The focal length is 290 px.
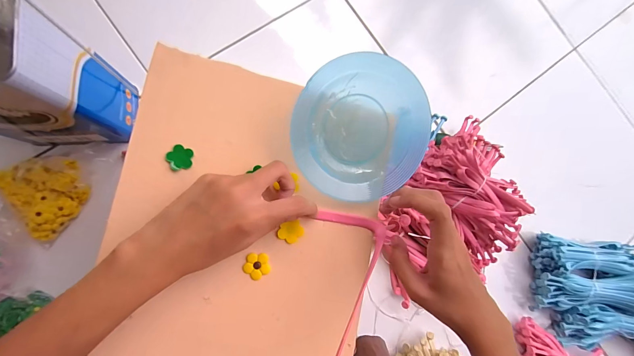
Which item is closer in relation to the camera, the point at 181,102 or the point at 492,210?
the point at 181,102

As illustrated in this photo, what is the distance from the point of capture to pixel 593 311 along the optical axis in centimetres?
51.5

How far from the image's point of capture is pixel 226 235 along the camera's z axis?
0.212 meters

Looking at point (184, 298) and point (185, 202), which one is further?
point (184, 298)

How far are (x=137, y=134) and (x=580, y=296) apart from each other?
71.1 centimetres

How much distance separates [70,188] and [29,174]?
0.166ft

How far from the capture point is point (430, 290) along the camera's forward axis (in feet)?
0.767

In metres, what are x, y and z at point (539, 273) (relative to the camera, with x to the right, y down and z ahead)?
(0.415, 0.179, 0.535)

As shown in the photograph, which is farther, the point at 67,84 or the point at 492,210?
the point at 492,210

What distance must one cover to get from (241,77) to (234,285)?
192 millimetres

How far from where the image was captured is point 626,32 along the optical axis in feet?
3.226

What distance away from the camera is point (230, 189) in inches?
8.61

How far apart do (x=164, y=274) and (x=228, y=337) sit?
0.292 ft

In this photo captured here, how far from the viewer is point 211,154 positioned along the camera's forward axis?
26.8 centimetres

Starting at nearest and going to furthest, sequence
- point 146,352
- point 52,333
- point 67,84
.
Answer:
1. point 52,333
2. point 146,352
3. point 67,84

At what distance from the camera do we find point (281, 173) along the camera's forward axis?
9.48 inches

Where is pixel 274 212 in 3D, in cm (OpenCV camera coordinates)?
(-3.3, 2.7, 22.2)

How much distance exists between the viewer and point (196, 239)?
0.211 metres

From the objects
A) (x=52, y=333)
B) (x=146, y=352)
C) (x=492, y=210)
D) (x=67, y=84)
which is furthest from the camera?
(x=492, y=210)

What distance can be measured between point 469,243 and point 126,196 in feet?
1.659

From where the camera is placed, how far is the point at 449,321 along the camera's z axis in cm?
23.7

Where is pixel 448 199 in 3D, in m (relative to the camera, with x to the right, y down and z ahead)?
(0.230, 0.039, 0.503)

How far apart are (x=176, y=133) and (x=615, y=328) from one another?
2.598 feet
